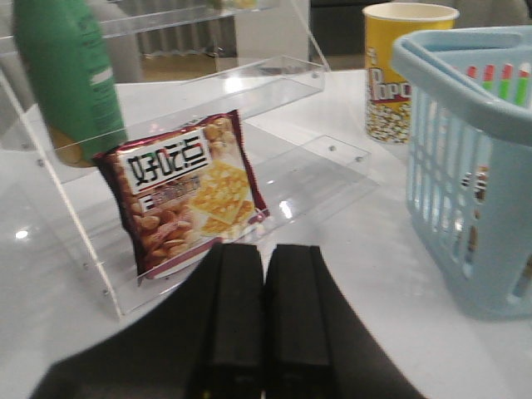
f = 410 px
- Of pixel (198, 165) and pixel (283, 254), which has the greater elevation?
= pixel (283, 254)
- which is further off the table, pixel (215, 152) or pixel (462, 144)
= pixel (462, 144)
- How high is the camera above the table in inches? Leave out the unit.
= 10.7
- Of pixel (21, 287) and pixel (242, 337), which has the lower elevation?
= pixel (21, 287)
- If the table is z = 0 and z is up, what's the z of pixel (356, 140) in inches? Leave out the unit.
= 0.0
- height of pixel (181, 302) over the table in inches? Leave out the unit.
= 8.2
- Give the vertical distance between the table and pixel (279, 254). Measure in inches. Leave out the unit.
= 7.9
